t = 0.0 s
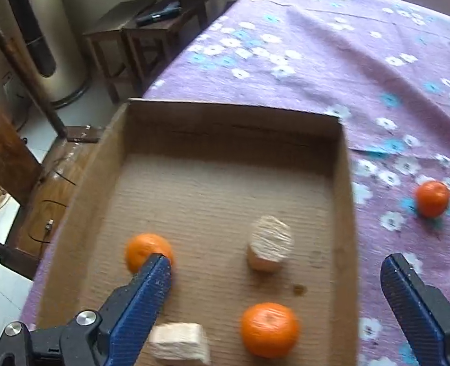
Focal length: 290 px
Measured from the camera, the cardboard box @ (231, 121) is 26.0 cm away.
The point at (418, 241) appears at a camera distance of 20.1 cm.
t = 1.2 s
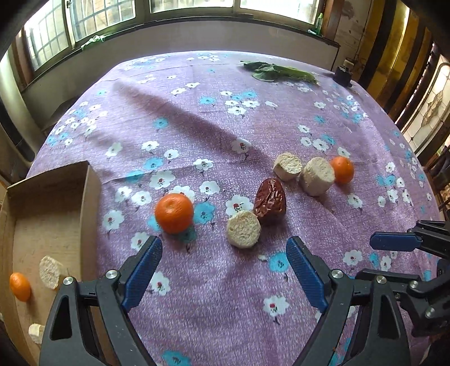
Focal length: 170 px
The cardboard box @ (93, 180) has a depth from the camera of 14.2 cm.
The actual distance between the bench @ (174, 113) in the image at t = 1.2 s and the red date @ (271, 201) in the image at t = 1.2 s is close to 17.1 cm.
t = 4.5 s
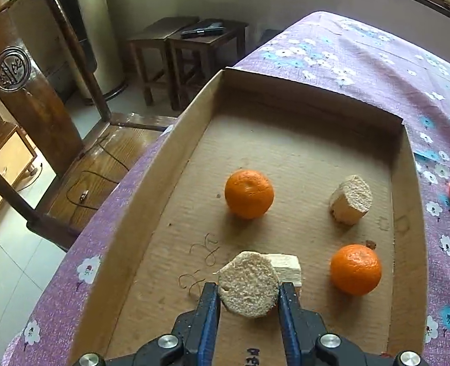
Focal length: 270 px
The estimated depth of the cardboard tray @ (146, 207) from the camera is 18.6 cm.
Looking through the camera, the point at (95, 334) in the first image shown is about 7.2 cm away.
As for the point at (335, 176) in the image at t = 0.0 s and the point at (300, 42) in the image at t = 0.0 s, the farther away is the point at (300, 42) in the image at t = 0.0 s.
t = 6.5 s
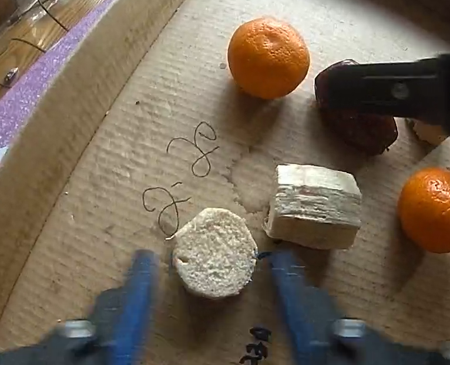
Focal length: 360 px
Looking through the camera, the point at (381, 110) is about 11.6 cm away.
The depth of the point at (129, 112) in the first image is 26.6 cm.
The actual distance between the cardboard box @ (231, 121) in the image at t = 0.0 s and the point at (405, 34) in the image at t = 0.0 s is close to 38.3 cm.
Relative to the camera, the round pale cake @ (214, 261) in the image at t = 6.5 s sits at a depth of 11.3 cm.
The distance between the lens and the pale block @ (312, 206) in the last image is 11.7 cm.
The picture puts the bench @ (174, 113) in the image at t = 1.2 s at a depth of 21.1 cm.
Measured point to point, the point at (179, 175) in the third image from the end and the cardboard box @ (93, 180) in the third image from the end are 9.7 cm apart.
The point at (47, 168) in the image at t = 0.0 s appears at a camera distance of 66.5 cm.
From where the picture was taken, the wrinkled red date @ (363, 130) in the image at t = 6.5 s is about 14.4 cm away.
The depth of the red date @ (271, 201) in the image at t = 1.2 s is 14.1 cm.
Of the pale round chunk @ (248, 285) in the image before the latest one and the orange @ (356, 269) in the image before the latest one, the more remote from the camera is the orange.
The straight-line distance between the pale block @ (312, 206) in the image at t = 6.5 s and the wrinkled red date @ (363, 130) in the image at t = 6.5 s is 5.0 cm.
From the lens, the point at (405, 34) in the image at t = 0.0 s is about 38.4 cm away.
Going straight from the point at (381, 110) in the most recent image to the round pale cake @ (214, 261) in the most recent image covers 7.7 cm.
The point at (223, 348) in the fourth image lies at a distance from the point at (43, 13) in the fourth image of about 64.7 cm.
